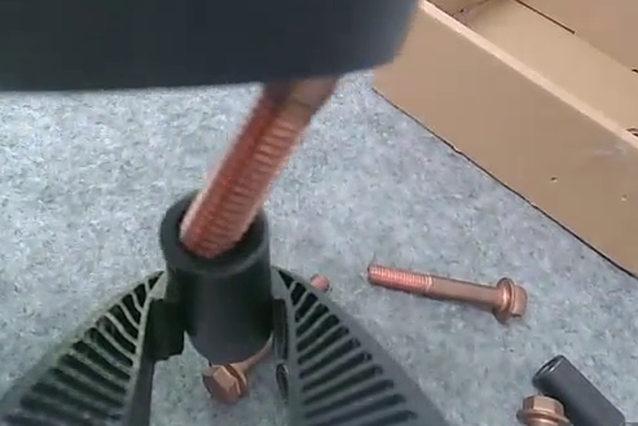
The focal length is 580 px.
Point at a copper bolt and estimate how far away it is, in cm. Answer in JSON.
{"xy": [505, 299], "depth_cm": 28.0}
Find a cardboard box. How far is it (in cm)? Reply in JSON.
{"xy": [540, 79], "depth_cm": 29.2}
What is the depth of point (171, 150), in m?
0.315
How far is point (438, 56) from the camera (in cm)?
32.2
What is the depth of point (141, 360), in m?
0.099
